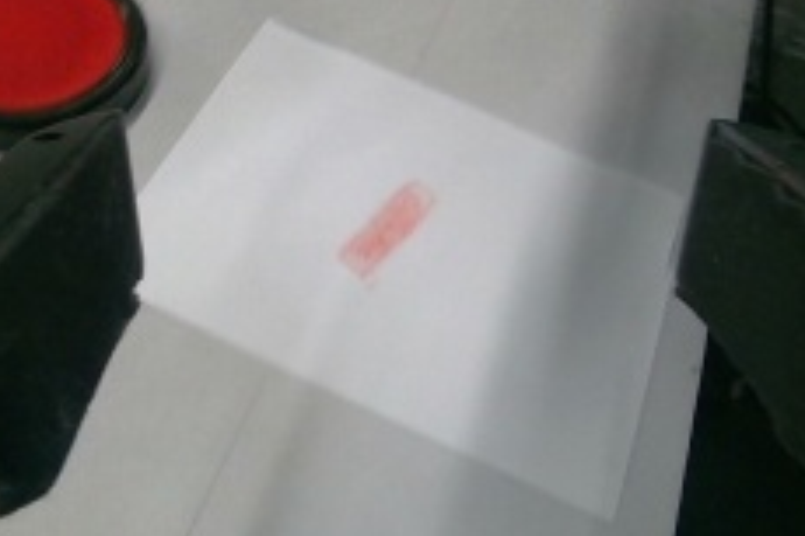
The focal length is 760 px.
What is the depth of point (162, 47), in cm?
24.1
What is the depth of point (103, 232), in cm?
10.2
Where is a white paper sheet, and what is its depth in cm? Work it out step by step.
Position in the image: (393, 243)
Edge pixels: (176, 151), (649, 361)
Span in pixels = sqrt((649 - 176)^2 + (361 - 151)^2) = 518 px
Real span: about 14.7 cm
Depth = focal length * real span / span in pixels = 760 * 14.7 / 518 = 21.6 cm
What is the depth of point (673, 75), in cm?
26.7
